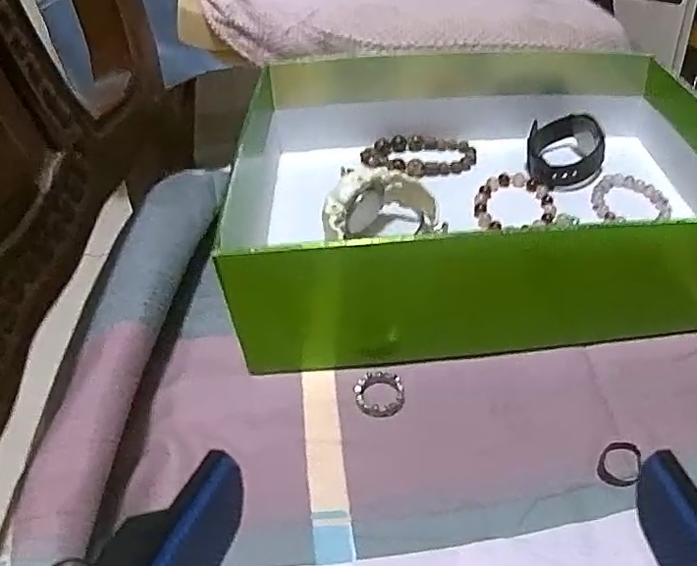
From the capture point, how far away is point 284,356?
26.9 centimetres

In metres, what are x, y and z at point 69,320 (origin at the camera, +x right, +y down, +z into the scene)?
(-0.127, 0.016, 0.252)

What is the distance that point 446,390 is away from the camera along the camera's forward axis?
263mm

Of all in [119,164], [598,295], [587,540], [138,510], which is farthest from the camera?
[119,164]

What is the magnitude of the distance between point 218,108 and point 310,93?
0.85 meters

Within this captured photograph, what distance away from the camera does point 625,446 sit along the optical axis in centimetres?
22.9

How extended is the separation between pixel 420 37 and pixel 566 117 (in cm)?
12.1

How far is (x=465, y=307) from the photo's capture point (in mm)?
252

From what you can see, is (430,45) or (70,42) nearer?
(430,45)

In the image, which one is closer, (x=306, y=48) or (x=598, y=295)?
(x=598, y=295)

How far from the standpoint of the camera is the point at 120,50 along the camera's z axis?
31.6 cm

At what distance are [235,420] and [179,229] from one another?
11.8 cm

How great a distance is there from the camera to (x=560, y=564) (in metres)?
0.20

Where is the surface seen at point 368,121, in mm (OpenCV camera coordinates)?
(12, -112, 409)

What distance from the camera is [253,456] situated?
24.4 centimetres

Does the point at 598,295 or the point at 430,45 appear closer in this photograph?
the point at 598,295

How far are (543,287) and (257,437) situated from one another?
13.8 cm

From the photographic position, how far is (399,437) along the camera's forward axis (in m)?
0.25

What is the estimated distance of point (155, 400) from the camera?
10.57 inches

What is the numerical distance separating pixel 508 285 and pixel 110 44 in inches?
10.18

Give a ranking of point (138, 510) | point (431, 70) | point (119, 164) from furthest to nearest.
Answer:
point (431, 70) > point (119, 164) > point (138, 510)

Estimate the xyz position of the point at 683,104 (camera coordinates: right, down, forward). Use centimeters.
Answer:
(21.4, -11.9, 33.6)

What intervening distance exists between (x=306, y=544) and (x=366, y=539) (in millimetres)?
23
